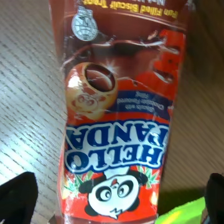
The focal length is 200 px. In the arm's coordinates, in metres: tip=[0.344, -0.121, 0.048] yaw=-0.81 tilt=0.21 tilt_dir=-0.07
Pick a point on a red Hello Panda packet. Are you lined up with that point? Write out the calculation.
Red Hello Panda packet: at (118, 106)
Where the gripper would land: (114, 168)
Offset right in the image ≈ 0.002 m
Offset up in the image ≈ 0.034 m
Image right, in the arm's axes = (cos(yaw), sin(yaw)) = (cos(-0.81), sin(-0.81)) = (0.689, -0.724)
Image up, in the arm's axes = (-sin(yaw), cos(yaw)) = (0.724, 0.689)
Move = offset right · image right + offset up · image up = 0.002 · (0.689, -0.724) + 0.034 · (0.724, 0.689) = (0.026, 0.022) m
Goal = tip + move = (0.344, -0.121) + (0.026, 0.022) = (0.370, -0.099) m
Length of the move = √(0.026² + 0.022²) = 0.034 m
Lined up (within 0.02 m)? 0.034 ≥ 0.02, so no
